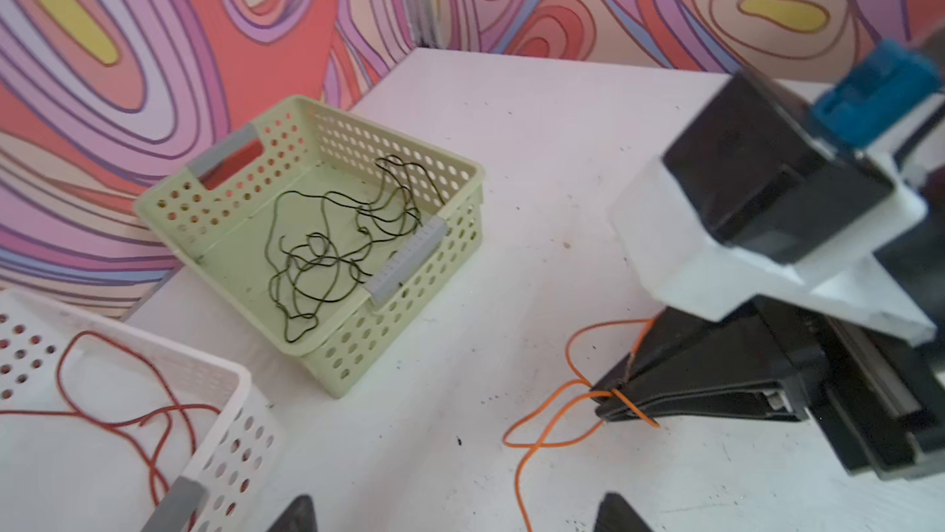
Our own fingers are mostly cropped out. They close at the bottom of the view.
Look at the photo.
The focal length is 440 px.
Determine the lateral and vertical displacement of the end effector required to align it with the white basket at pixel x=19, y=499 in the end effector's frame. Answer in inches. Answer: left: 13.4 and down: 8.4
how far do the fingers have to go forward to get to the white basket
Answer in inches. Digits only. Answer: 6.9
